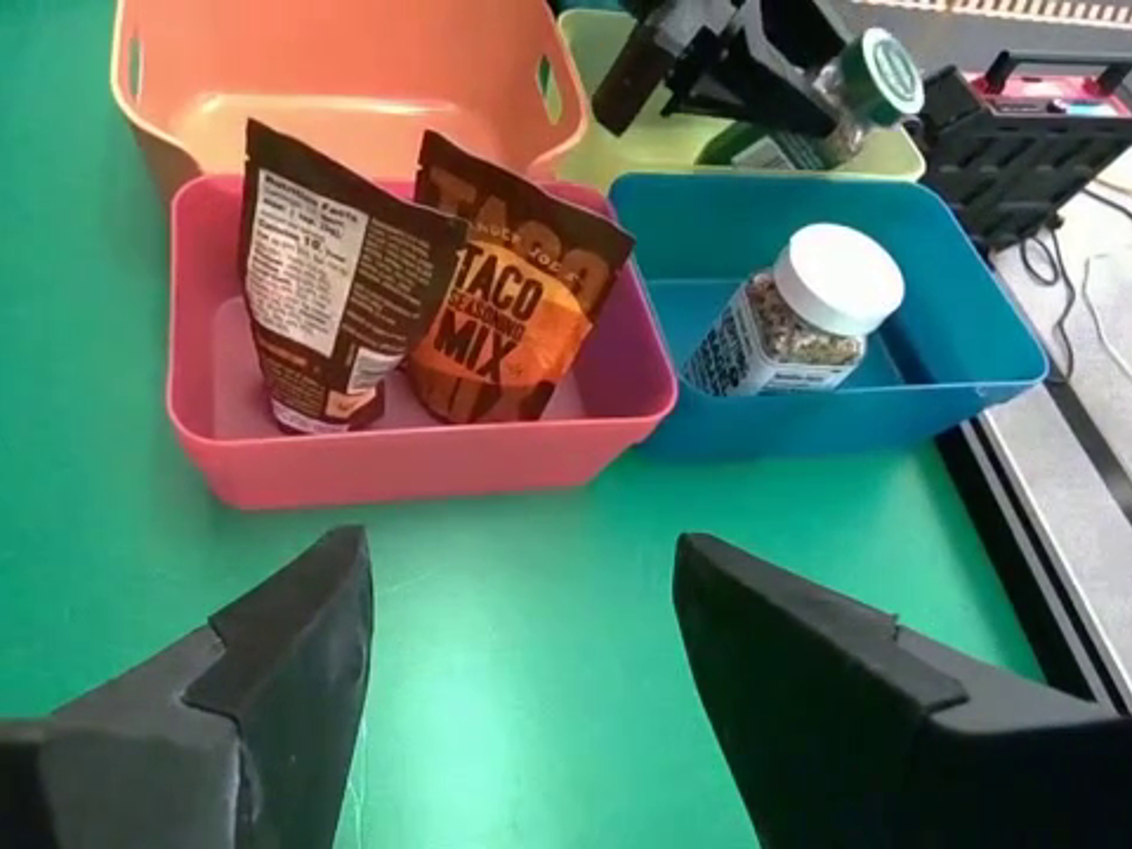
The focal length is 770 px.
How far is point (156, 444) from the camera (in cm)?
31.4
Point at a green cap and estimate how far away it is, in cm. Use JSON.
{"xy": [880, 71], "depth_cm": 35.1}
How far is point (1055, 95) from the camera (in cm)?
157.6
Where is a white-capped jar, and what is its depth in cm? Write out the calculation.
Location: (803, 317)
Endpoints: (752, 392), (864, 234)
Size in pixels = √((864 − 752)² + (392 − 234)²) = 194 px
True size ≈ 7.1 cm
Depth = focal length × true size ÷ size in pixels = 770 × 7.1 ÷ 194 = 28.2 cm
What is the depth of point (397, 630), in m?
0.292
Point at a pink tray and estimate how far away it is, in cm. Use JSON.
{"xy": [413, 458], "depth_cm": 28.0}
